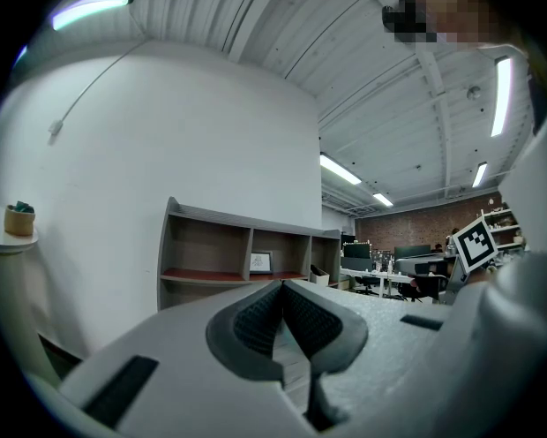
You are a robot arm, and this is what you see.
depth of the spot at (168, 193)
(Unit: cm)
48.1 cm.

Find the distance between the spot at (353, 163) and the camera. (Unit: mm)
2265 mm or so.

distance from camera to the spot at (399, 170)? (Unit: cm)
I'd say 209.4 cm.

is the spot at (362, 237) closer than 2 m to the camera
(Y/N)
N

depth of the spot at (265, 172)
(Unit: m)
Its depth is about 0.724 m.

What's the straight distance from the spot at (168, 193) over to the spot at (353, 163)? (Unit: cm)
Close to 286.8 cm.

